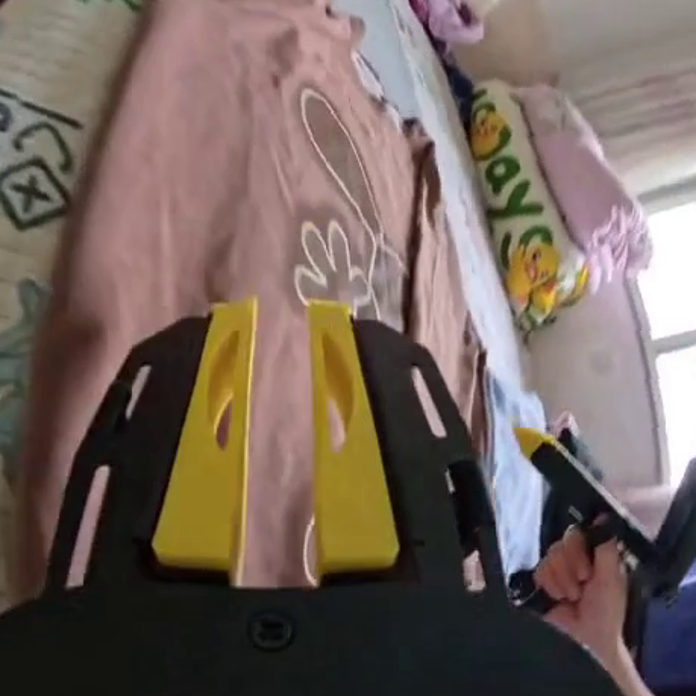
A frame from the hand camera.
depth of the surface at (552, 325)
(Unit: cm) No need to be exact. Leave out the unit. 167
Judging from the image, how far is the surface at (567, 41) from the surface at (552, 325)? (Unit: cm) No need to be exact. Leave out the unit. 143
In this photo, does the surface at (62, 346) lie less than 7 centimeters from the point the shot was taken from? No.
